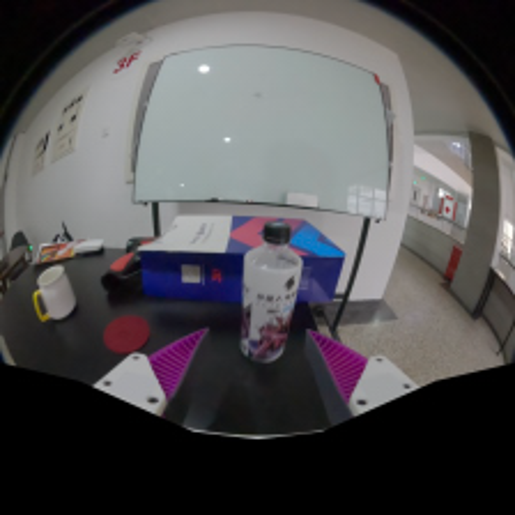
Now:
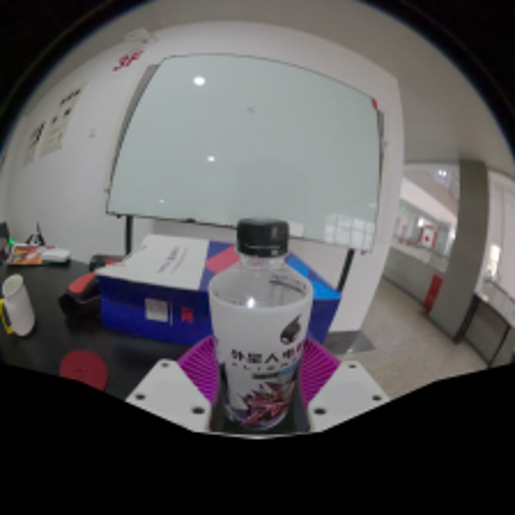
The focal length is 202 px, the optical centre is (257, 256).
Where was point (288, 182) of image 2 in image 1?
[301, 158]
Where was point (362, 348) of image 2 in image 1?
[384, 317]
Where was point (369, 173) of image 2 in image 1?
[377, 145]
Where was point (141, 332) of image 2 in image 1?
[178, 294]
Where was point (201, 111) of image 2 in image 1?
[211, 100]
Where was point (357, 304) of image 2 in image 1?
[378, 273]
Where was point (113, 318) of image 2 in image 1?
[154, 286]
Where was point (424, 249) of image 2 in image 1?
[444, 220]
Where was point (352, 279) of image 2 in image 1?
[372, 248]
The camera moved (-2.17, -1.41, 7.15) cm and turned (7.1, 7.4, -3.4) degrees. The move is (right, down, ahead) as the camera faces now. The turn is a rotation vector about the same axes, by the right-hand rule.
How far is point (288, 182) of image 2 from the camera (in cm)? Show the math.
Same point in image 1: (301, 158)
Lens distortion: too large to triangulate
Estimated depth ≈ 75.5 cm
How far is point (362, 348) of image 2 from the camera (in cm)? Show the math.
Same point in image 1: (384, 317)
Lens distortion: too large to triangulate
Estimated depth ≈ 153.1 cm
